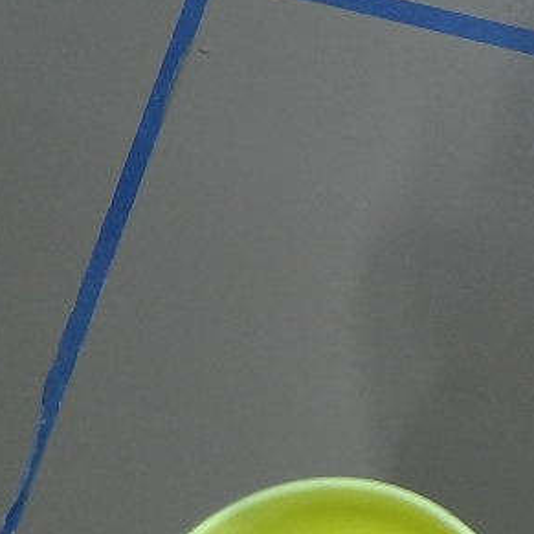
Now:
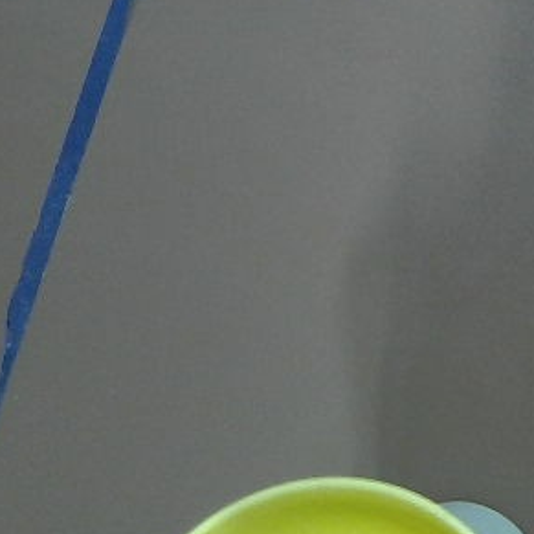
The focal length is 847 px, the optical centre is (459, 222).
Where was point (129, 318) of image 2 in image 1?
[159, 397]
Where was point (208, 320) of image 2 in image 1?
[233, 400]
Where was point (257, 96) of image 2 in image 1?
[284, 188]
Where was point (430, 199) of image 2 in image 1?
[445, 287]
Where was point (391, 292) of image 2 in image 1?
[408, 376]
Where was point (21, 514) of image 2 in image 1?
out of view
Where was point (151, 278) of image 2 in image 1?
[180, 358]
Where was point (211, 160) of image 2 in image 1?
[240, 248]
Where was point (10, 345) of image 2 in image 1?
[45, 422]
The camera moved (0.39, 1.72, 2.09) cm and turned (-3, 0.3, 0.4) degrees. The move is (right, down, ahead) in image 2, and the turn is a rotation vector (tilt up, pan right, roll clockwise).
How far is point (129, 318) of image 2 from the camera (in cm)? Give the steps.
Match in image 1: (159, 397)
Lens distortion: small
Corrected for the turn = (159, 397) rotated by (3, -0.3, -0.4) degrees = (158, 354)
Parallax in y = 354 - 318 = 36 px
Pixels from centre = 354 - 222 = 132 px
Depth = (focal length * move down - pixels from centre * move ahead) / parallax = (847 * 1.72 - 132 * 2.09) / 36 = (1456.84 - 275.88) / 36 = 1180.96 / 36 = 32.8 cm
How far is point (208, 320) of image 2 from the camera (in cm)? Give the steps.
Match in image 1: (233, 400)
Lens distortion: small
Corrected for the turn = (233, 400) rotated by (3, -0.3, -0.4) degrees = (232, 356)
Parallax in y = 356 - 320 = 36 px
Pixels from centre = 356 - 222 = 134 px
Depth = (focal length * move down - pixels from centre * move ahead) / parallax = (847 * 1.72 - 134 * 2.09) / 36 = (1456.84 - 280.06) / 36 = 1176.78 / 36 = 32.7 cm
